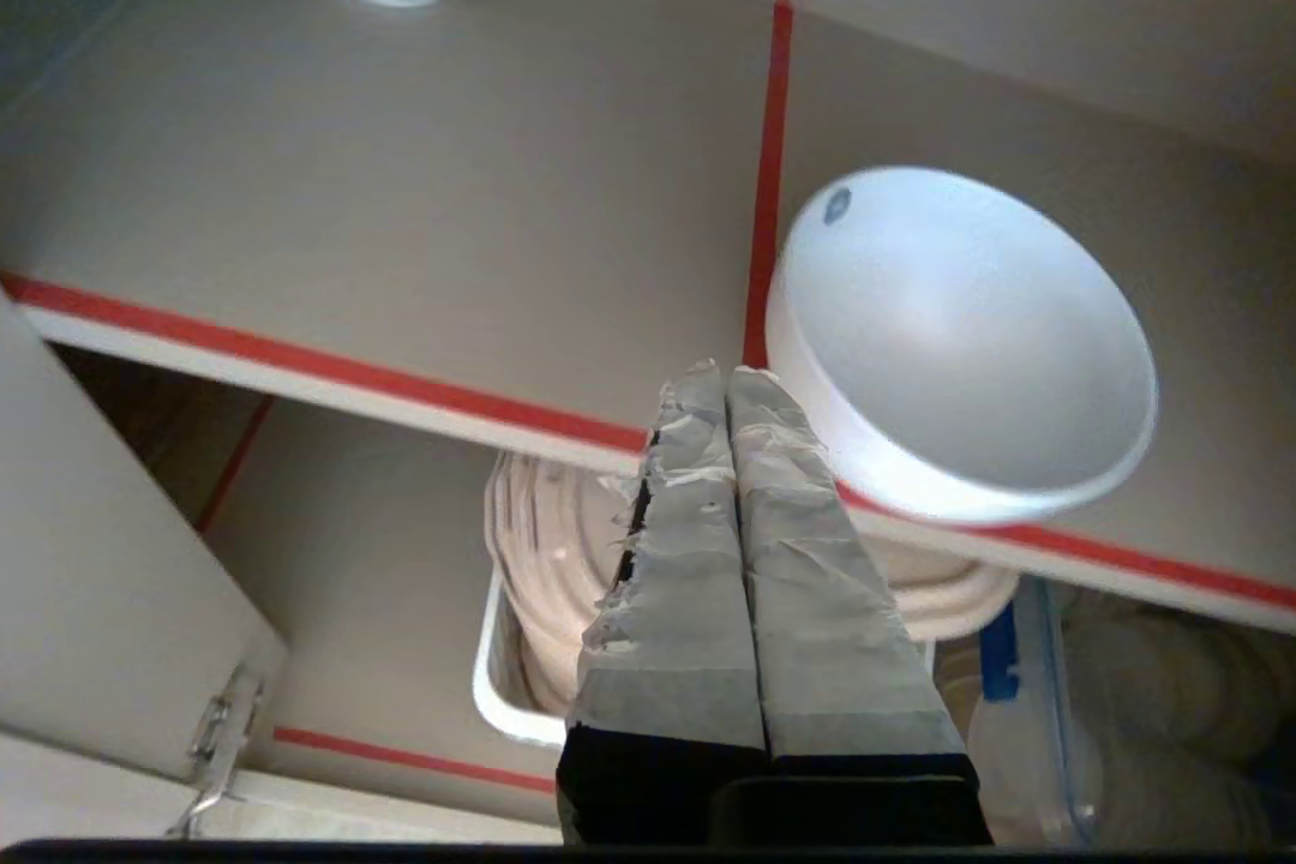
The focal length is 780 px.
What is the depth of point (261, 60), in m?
0.288
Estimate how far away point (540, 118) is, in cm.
31.1
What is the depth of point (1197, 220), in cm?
38.5
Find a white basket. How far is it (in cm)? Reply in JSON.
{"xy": [492, 681], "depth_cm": 41.5}
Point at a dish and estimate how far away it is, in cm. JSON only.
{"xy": [957, 348], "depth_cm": 26.2}
